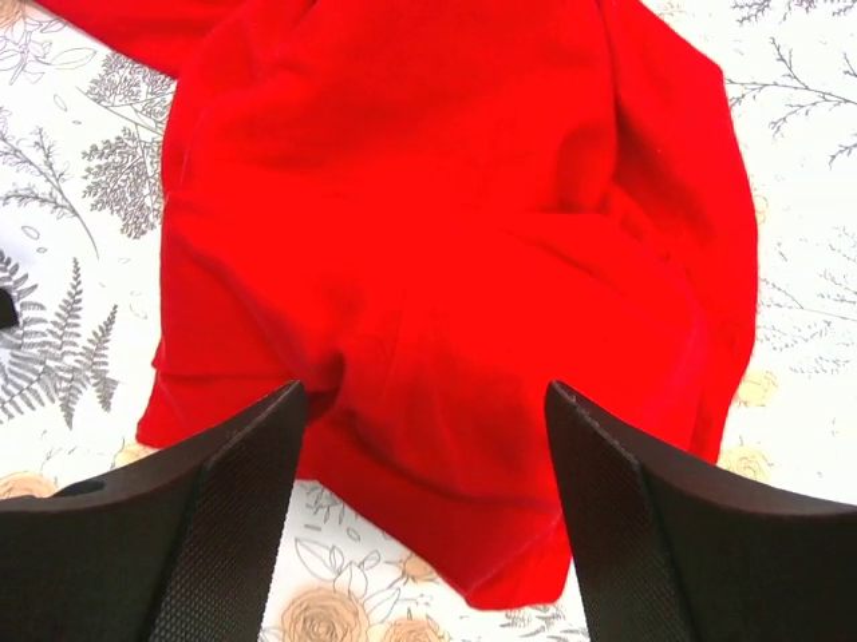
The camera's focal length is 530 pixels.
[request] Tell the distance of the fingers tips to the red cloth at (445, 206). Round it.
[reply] approximately 6 cm
